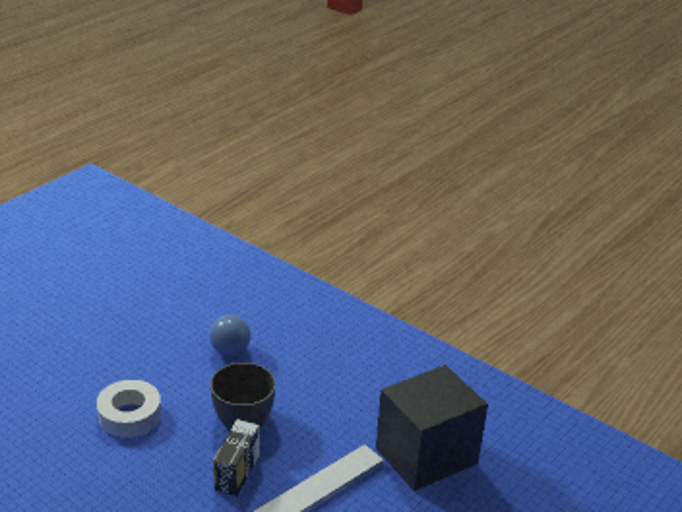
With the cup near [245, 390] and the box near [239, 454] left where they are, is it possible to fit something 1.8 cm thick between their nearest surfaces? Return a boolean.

false

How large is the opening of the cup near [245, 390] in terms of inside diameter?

approximately 5.8 cm

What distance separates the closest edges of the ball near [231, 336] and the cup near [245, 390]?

approximately 5.0 cm

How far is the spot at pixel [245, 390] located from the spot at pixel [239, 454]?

approximately 11.5 cm

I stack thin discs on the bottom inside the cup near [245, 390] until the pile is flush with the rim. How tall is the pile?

approximately 3.6 cm

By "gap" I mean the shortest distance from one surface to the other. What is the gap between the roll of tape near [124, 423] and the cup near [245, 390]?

approximately 5.0 cm

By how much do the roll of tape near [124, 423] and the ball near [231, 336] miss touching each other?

approximately 8.3 cm

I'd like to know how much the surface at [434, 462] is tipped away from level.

approximately 90°

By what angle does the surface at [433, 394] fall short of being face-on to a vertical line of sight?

approximately 0°

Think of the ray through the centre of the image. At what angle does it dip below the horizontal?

approximately 34°

